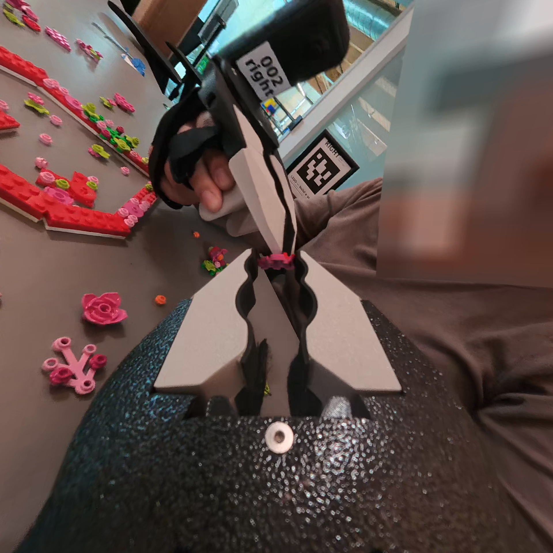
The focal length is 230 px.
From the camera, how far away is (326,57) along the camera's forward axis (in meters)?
0.172

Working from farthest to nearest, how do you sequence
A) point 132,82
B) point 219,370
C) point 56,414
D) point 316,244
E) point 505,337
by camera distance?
1. point 132,82
2. point 316,244
3. point 505,337
4. point 56,414
5. point 219,370

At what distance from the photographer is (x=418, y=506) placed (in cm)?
4.1

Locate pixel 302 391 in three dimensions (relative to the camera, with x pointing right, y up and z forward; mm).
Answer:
(26, -118, 238)

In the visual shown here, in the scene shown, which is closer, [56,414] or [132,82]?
[56,414]

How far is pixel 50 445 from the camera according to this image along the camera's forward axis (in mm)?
94

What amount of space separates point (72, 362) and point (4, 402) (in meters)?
0.024

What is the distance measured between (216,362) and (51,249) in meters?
0.143

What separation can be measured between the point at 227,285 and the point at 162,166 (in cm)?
14.6

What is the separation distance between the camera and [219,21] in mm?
1379

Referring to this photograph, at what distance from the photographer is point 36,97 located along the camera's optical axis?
194 mm

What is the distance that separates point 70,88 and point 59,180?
18.1 centimetres

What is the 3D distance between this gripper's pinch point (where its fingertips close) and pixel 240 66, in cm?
15.5

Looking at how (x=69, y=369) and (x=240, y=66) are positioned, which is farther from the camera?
(x=240, y=66)

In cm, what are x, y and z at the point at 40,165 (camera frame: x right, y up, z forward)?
(-16.6, 7.8, 16.4)

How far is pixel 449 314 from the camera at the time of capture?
10.59 inches

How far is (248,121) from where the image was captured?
6.48 inches

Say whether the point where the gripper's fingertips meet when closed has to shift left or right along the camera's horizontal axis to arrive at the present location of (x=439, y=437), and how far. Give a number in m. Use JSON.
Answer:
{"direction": "right", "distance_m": 0.037}

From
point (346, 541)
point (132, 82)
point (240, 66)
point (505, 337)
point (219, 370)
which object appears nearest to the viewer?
point (346, 541)

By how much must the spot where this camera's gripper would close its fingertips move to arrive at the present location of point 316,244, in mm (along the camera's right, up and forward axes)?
(66, 38, 232)

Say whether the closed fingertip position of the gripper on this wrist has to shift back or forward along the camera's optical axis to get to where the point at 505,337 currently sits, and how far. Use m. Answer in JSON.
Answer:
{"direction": "forward", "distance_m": 0.087}

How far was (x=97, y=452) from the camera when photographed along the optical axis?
0.051 metres

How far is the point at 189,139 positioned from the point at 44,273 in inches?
4.49

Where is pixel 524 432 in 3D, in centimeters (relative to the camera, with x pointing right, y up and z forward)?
(22.7, -14.3, 21.2)

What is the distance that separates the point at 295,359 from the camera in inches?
11.22

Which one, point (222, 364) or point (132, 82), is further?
point (132, 82)

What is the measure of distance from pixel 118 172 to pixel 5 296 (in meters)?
0.170
